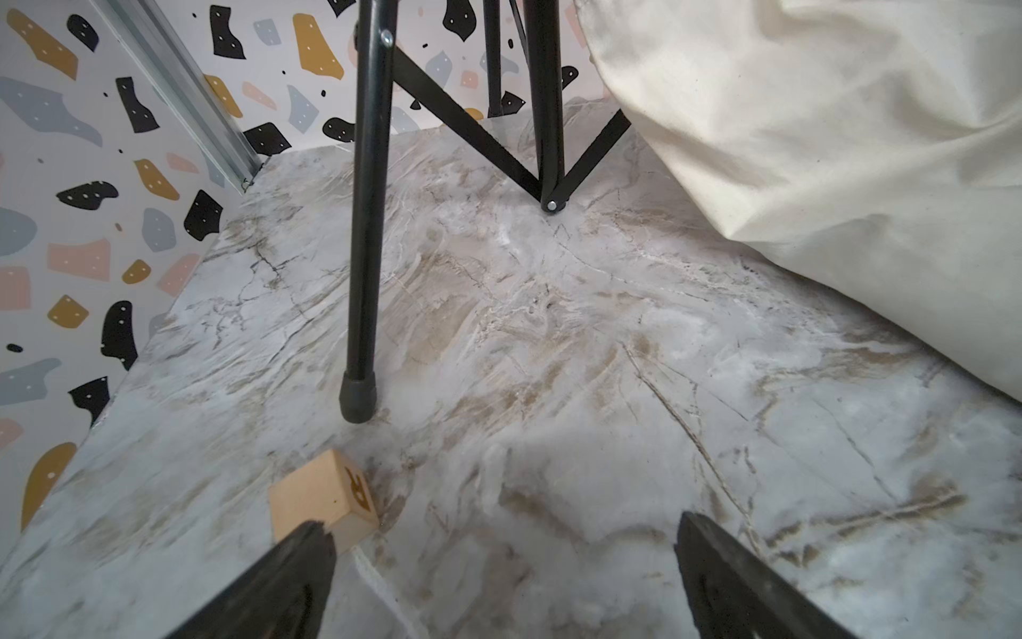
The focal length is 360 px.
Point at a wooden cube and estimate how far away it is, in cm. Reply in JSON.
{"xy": [324, 493], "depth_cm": 14.1}
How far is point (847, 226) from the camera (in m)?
0.161
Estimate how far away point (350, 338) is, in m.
0.162
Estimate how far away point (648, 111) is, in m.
0.172
